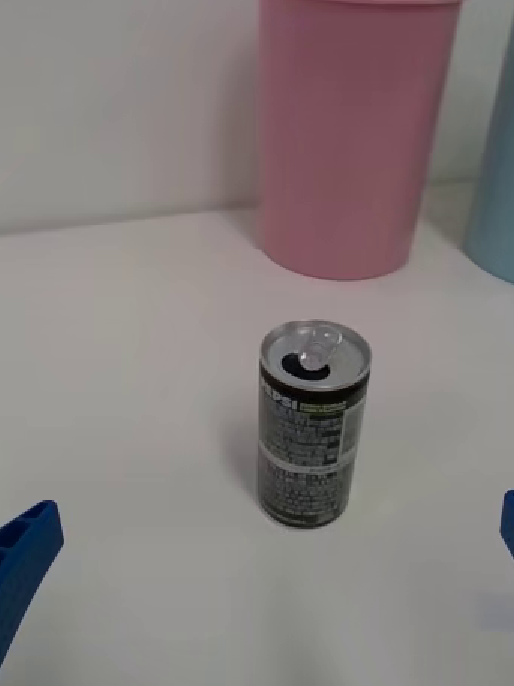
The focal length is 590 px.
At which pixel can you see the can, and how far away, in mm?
(315, 429), 269 mm

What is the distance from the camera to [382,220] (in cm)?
49.9

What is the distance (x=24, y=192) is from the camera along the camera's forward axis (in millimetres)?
576

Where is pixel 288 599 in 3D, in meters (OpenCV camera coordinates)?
(0.015, 0.124, 0.282)

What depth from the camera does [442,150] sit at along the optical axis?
0.679 m

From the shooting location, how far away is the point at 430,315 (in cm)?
48.3

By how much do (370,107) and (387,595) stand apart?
0.338 m

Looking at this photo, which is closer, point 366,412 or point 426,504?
point 426,504

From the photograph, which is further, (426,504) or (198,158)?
(198,158)

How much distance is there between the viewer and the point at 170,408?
0.392m

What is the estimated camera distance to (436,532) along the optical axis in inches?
12.25

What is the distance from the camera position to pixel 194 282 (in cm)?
52.3

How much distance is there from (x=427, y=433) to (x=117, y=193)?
0.399 metres

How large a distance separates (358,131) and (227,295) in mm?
170

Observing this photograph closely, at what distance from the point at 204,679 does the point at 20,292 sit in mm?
362

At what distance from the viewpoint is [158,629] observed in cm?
27.1

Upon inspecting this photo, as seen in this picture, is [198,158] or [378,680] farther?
[198,158]

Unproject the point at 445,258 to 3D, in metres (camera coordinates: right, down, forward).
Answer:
(0.184, -0.083, 0.565)
